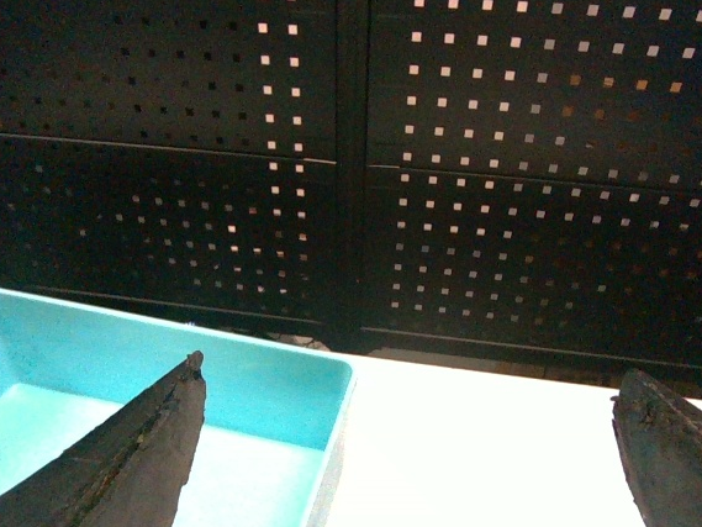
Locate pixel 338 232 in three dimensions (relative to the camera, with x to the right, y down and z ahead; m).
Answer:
(-0.018, -0.045, 0.721)

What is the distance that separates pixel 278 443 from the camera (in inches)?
15.43

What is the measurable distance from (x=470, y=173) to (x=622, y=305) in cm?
31.2

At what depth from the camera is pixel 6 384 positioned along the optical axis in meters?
0.431

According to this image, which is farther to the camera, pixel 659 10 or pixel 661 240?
pixel 661 240

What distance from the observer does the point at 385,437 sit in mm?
396

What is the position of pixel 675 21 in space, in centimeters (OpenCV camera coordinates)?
(34.1, -25.5, 50.8)

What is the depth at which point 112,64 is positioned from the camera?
642 millimetres

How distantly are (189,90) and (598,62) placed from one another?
49.5 centimetres

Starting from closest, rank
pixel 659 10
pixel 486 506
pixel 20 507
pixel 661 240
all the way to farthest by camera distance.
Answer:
pixel 20 507 < pixel 486 506 < pixel 659 10 < pixel 661 240

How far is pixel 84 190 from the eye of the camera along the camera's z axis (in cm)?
76.7

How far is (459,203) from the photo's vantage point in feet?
2.176

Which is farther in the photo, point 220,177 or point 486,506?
point 220,177

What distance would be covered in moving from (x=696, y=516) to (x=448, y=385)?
375 mm

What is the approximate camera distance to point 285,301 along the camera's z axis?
0.814 meters

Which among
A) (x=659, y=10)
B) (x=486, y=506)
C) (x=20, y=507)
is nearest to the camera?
(x=20, y=507)

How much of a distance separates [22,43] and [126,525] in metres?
0.766

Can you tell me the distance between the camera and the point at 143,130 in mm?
690

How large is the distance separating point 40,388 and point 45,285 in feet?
1.778

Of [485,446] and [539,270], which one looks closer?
[485,446]

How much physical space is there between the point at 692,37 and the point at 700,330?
427 mm

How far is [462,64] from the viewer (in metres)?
0.565

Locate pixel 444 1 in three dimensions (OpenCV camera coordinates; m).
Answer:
(0.102, -0.284, 0.532)
